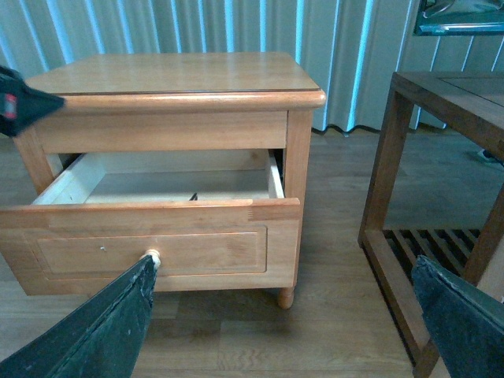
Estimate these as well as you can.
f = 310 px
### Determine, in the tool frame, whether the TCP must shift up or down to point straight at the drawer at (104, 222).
down

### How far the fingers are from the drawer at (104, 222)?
0.327 metres

